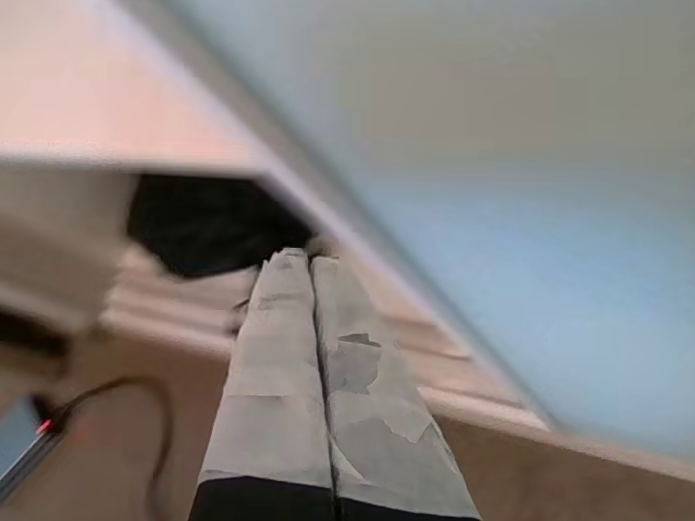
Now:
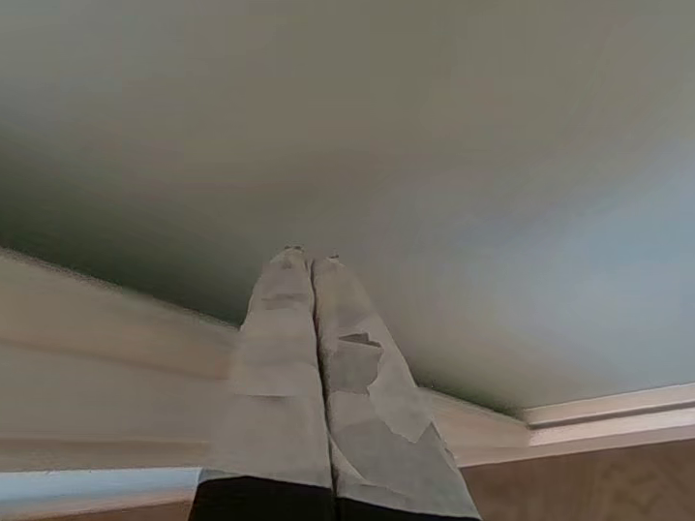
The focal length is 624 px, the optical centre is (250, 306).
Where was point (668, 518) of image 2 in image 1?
out of view
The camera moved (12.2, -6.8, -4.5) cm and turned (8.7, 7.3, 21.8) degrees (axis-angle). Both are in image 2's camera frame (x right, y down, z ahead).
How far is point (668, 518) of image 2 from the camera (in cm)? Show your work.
Match in image 1: out of view, so can't triangulate
Depth ≈ 71.3 cm
